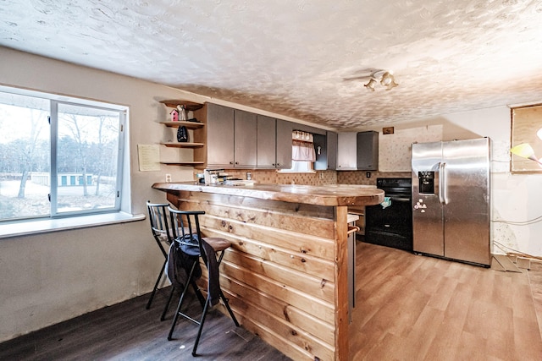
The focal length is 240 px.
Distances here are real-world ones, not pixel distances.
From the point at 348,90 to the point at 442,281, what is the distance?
2688 mm

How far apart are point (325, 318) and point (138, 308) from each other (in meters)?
2.00

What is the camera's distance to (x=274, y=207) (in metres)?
1.89

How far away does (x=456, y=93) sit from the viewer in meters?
3.16

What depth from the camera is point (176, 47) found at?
6.53 feet

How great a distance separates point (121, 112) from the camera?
9.30 ft

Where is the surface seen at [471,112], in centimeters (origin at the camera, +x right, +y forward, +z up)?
(338, 407, 116)

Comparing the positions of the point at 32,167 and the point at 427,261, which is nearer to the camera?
the point at 32,167

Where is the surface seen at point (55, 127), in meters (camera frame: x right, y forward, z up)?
(-2.18, 2.44, 0.54)

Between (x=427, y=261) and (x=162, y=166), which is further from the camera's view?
(x=427, y=261)

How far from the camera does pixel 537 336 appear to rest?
2008 millimetres

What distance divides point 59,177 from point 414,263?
15.5ft

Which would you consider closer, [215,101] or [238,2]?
[238,2]

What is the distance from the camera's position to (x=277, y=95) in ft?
10.6

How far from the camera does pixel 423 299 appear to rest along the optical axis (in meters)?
2.62

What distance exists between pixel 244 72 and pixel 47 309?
9.57ft

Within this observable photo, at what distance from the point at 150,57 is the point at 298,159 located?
9.69 ft

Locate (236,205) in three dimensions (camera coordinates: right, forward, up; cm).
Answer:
(-31, 219, -23)

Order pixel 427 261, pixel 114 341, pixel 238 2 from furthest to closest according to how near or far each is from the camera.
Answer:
pixel 427 261 > pixel 114 341 > pixel 238 2

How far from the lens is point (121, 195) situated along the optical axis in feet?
9.59

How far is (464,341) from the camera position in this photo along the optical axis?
1.96 metres

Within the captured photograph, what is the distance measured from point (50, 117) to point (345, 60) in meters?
2.93

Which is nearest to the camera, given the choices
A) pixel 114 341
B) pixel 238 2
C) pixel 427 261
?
pixel 238 2
